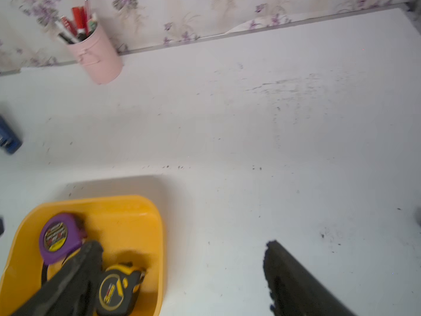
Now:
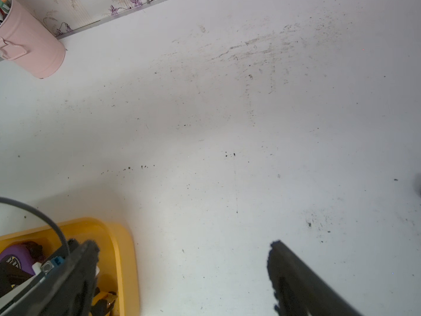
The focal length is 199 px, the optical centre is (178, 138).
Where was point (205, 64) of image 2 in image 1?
[241, 93]
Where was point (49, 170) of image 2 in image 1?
[97, 158]
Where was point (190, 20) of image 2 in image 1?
[230, 58]
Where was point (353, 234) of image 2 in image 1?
[360, 249]
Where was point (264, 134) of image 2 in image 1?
[287, 156]
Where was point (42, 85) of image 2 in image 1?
[98, 89]
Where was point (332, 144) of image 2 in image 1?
[345, 172]
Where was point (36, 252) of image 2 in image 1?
[80, 223]
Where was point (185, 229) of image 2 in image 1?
[212, 224]
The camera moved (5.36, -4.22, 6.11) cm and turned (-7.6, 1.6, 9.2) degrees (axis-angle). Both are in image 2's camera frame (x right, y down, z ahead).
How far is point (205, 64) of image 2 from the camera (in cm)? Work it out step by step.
In image 1: (241, 93)
Lens distortion: small, but non-square pixels can throw off triangulation
Depth ~ 35.2 cm
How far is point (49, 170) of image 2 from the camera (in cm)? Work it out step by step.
In image 1: (97, 158)
Lens distortion: small
Corrected for the turn = (97, 158) rotated by (7.6, -1.6, -9.2) degrees = (93, 145)
Parallax in x = 93 - 49 = 44 px
Pixels from centre = 93 - 178 = -85 px
Depth = (focal length * move right - pixels from centre * move ahead) / parallax = (199 * 5.36 - (-85) * 6.11) / 44 = (1066.64 - (-519.35)) / 44 = 1585.99 / 44 = 36.0 cm
